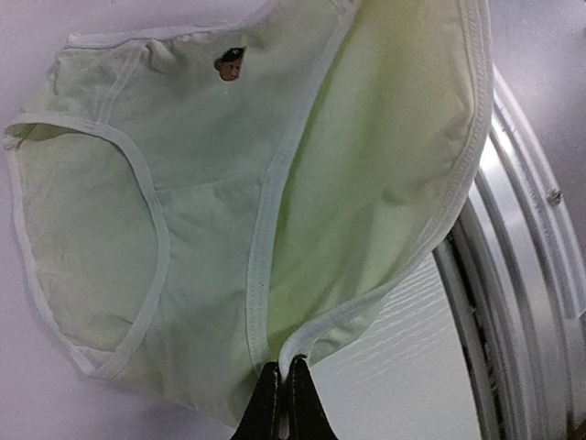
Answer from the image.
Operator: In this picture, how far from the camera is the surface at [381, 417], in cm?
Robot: It's about 13.6 cm away.
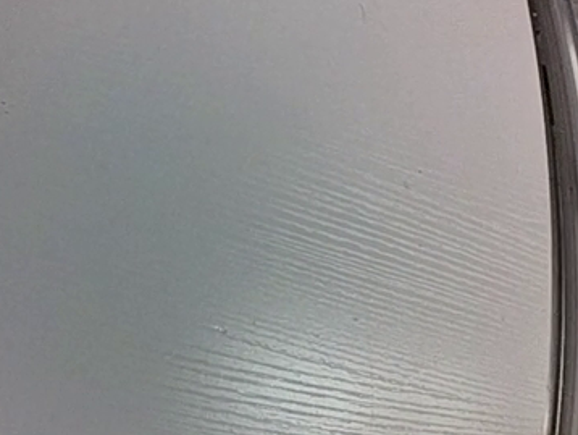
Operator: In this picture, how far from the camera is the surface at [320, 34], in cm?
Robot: It's about 32.3 cm away.
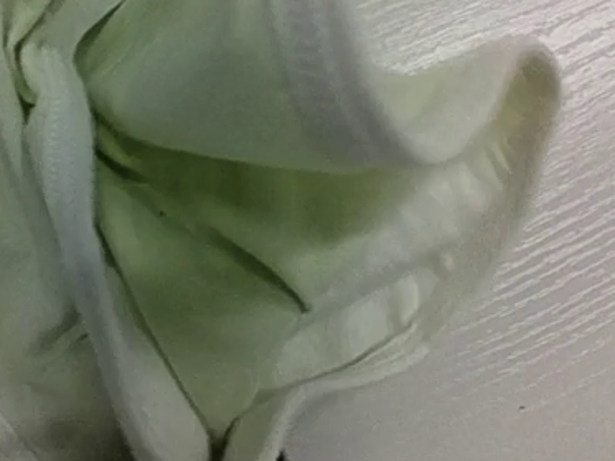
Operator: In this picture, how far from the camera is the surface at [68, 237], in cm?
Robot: It's about 8.5 cm away.
